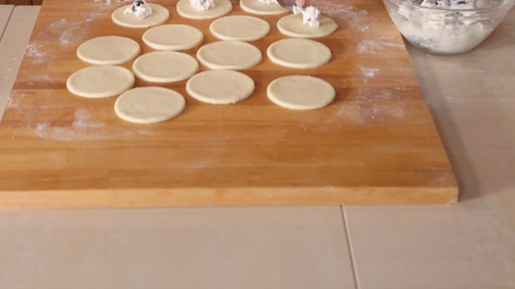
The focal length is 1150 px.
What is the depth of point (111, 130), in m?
1.58
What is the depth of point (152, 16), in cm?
187.5
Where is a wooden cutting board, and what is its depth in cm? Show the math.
Location: (218, 136)
Edge pixels: (2, 122), (434, 126)
Apparent size = sqrt((434 - 2)^2 + (126 - 122)^2) = 432 px
Real size ≈ 59.0 cm
Distance from the camera = focal length * real size / apparent size = 1150 * 59.0 / 432 = 157.1 cm
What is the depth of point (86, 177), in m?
1.50
